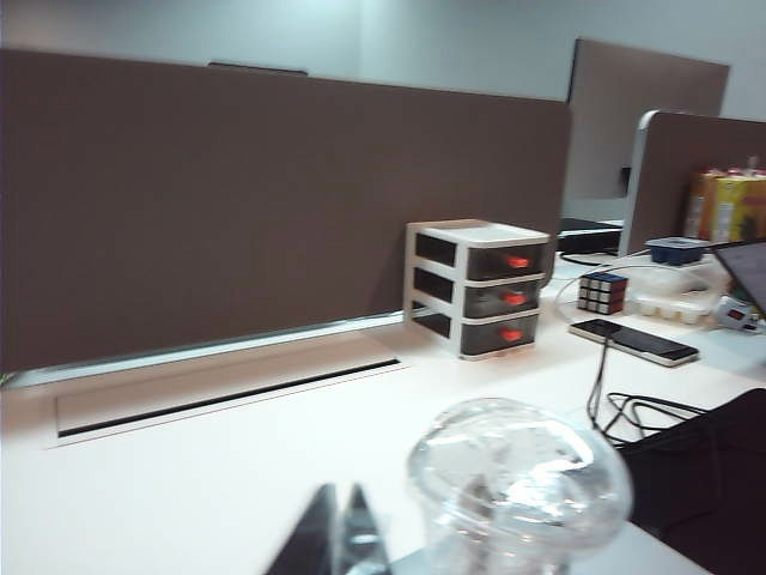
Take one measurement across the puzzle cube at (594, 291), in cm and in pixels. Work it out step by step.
Real size ≈ 7.3 cm
Edge pixels: (578, 288), (623, 297)
Apparent size = √((623 - 578)² + (297 - 288)²) = 46 px
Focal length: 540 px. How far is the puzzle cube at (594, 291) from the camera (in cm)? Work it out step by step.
Depth = focal length · real size / apparent size = 540 · 7.3 / 46 = 85.7 cm
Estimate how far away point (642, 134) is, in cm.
99.8
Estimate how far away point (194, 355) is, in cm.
68.0
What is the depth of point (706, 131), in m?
1.07
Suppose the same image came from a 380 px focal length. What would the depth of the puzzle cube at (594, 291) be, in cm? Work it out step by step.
Depth = focal length · real size / apparent size = 380 · 7.3 / 46 = 60.3 cm
